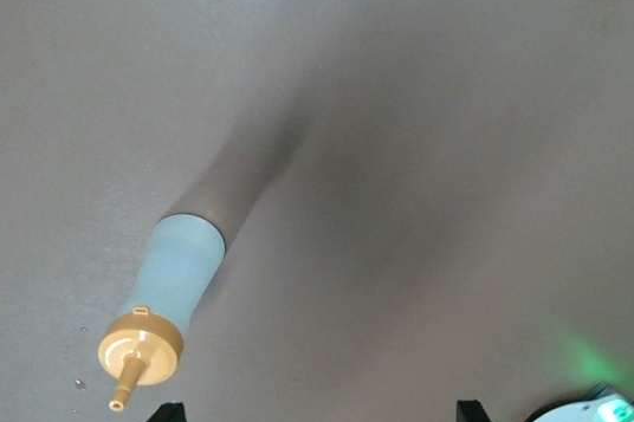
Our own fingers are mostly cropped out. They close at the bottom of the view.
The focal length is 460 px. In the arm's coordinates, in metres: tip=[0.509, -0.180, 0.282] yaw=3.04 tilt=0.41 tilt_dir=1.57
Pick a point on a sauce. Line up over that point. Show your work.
Sauce: at (167, 298)
Spot straight below the gripper: (322, 146)
Offset right in the image ≈ -0.122 m
Offset up in the image ≈ -0.078 m
Image right, in the arm's axes = (cos(yaw), sin(yaw)) = (cos(3.04), sin(3.04)) = (-0.995, 0.101)
Image up, in the arm's axes = (-sin(yaw), cos(yaw)) = (-0.101, -0.995)
Move = offset right × image right + offset up × image up = -0.122 × (-0.995, 0.101) + (-0.078) × (-0.101, -0.995) = (0.129, 0.065) m
Goal = tip + move = (0.509, -0.180) + (0.129, 0.065) = (0.638, -0.115) m
Length of the move = √(0.129² + 0.065²) = 0.144 m
Already lined up (within 0.02 m)? 0.144 ≥ 0.02, so no
